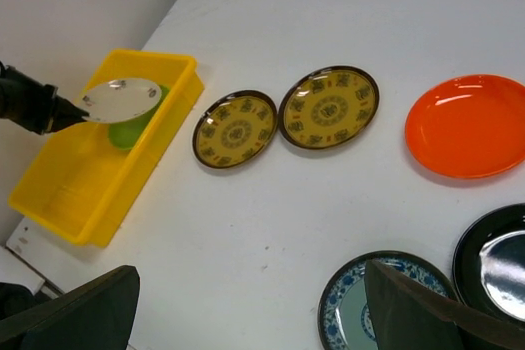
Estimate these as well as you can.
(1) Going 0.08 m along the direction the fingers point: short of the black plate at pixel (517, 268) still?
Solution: Yes.
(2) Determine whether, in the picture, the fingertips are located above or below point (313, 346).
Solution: Above.
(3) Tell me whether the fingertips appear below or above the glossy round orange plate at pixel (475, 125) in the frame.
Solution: Below.
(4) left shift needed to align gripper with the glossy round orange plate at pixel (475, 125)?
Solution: No.
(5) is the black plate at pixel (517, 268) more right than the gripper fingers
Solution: Yes.
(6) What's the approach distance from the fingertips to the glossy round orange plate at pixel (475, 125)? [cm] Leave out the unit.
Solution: 31.8
